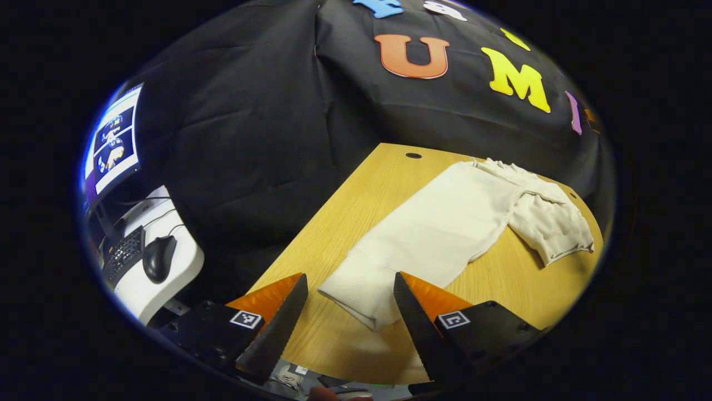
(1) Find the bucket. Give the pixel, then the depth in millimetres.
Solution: I can't find the bucket in this picture.
(2) Depth of the spot at pixel column 471, row 287 from the viewer? I need it in millimetres.
Solution: ~140 mm
(3) Tell me which of the spot at pixel column 372, row 312 and the spot at pixel column 489, row 123 sits nearer to the lens.
Solution: The spot at pixel column 372, row 312
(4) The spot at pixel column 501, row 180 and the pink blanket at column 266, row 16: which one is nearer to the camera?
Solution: I don't see any pink blanket in this image.
(5) Where along the depth axis is the cream garment at column 445, row 228, counting from the camera? I need it in millimetres.
Solution: ~221 mm
